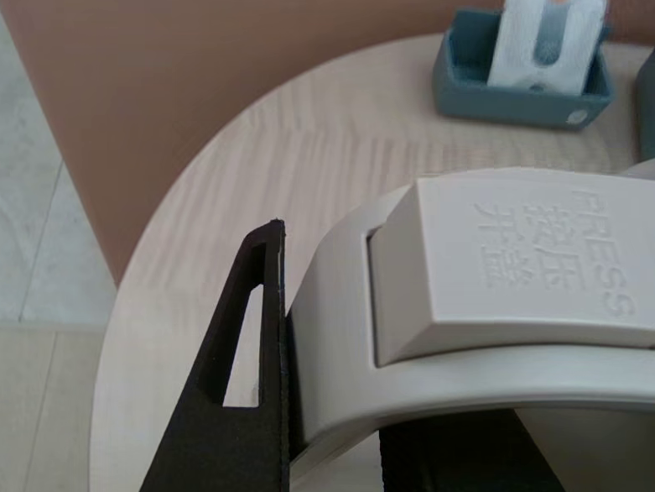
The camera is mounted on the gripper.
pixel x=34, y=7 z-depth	457 mm
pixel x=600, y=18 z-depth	405 mm
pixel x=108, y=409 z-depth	273 mm
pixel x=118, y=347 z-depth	291 mm
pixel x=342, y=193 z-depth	371 mm
